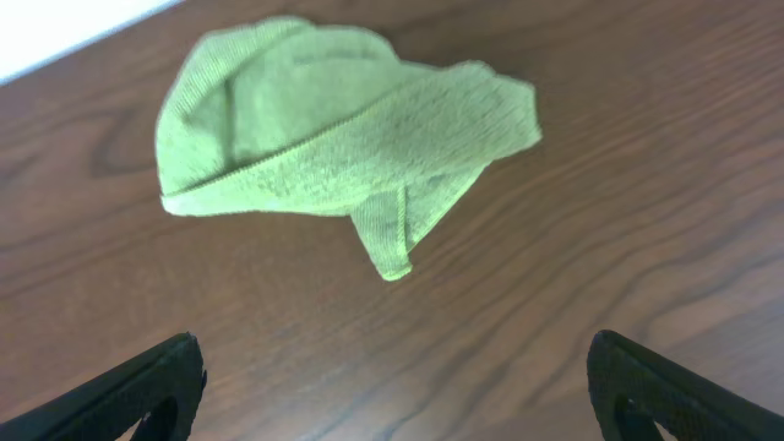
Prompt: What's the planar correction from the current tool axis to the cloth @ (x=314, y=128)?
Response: To center the cloth @ (x=314, y=128) on the tool axis, the gripper moves 4.4 cm left and 2.3 cm up.

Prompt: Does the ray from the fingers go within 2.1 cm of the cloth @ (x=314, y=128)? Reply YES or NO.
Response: NO

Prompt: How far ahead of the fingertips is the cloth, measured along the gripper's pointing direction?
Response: In the pointing direction, the distance still to close between the jaws and the cloth is 16.0 cm.

